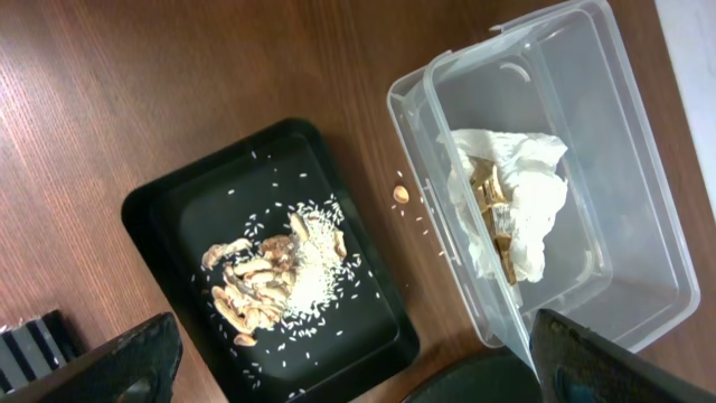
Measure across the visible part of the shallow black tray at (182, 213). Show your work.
Real size ≈ 19.8 cm
Edge pixels: (183, 324), (365, 233)
Apparent size = √((365 - 183)² + (324 - 233)²) = 203 px
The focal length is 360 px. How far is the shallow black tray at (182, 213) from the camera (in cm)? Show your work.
Distance = focal length · real size / apparent size = 360 · 19.8 / 203 = 35.1 cm
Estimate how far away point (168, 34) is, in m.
0.342
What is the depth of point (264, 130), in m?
0.337
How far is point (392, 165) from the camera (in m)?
0.391
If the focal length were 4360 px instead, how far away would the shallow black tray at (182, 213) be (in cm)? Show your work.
Distance = focal length · real size / apparent size = 4360 · 19.8 / 203 = 425.3 cm
